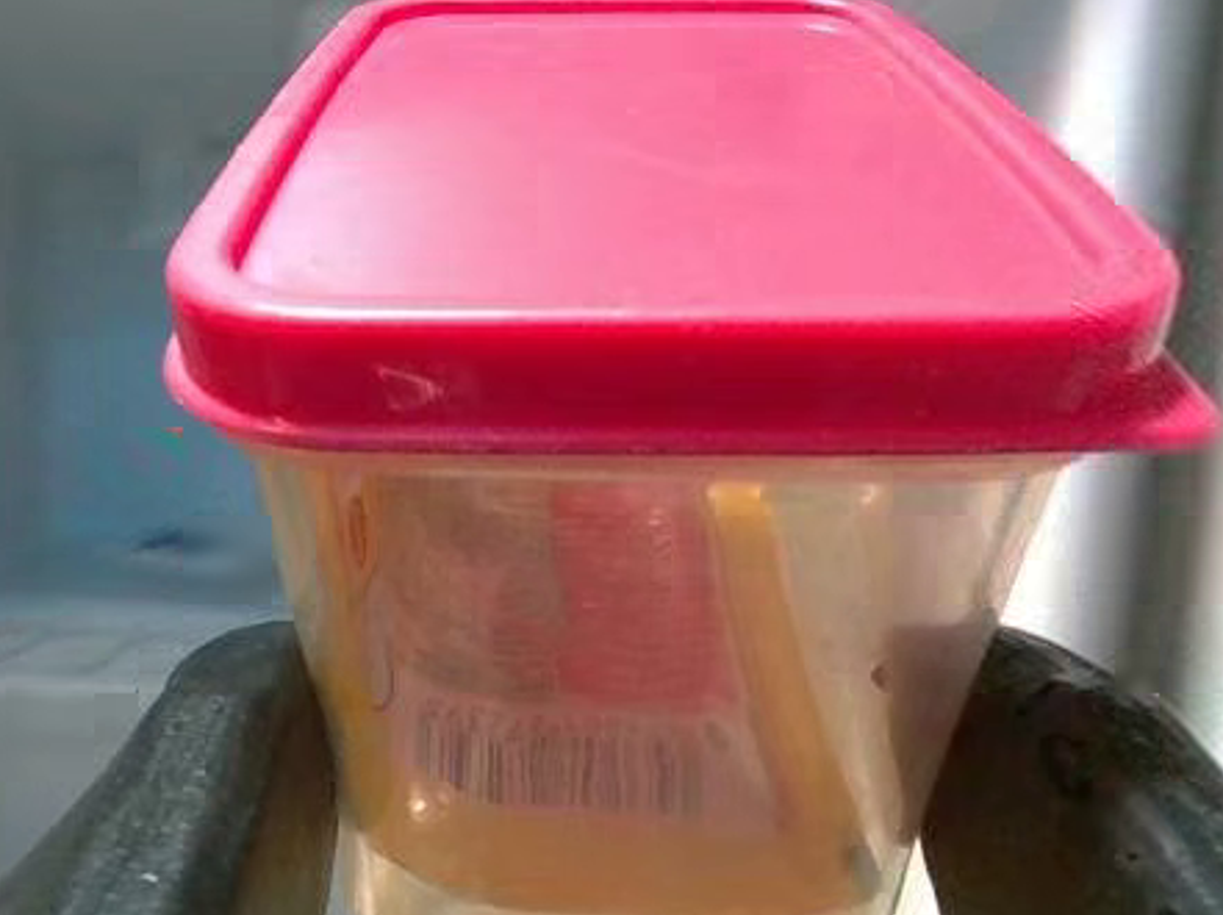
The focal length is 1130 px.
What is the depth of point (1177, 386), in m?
0.07
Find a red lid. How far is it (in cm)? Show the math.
Pixel: (528, 220)
Endpoints: (189, 223), (1141, 223)
Size in pixels = 1141 - 189 = 952 px
Actual size ≈ 6.2 cm
Depth = focal length · actual size / size in pixels = 1130 · 6.2 / 952 = 7.4 cm
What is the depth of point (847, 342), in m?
0.06
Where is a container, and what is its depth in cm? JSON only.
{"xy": [658, 345], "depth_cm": 6.1}
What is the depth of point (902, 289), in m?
0.06
